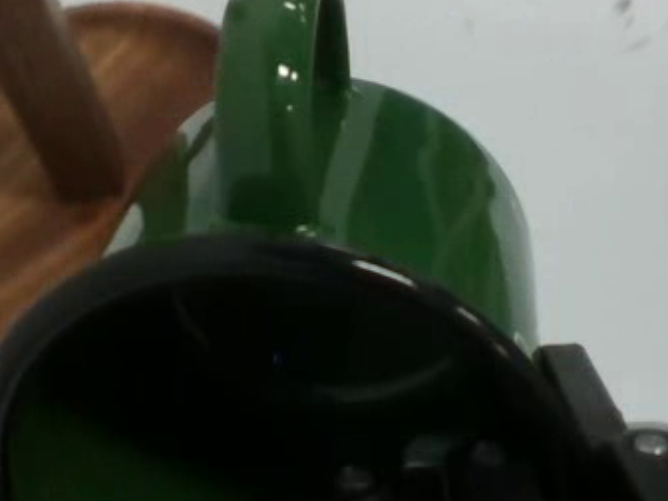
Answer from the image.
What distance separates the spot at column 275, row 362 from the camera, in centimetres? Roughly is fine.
23 centimetres.

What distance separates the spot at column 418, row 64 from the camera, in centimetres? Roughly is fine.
47 centimetres.

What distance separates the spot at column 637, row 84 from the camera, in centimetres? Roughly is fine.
46 centimetres.

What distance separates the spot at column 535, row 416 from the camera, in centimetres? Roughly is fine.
16 centimetres.

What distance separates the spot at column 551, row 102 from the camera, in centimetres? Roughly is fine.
46 centimetres.

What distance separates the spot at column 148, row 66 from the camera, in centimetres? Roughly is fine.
44 centimetres.

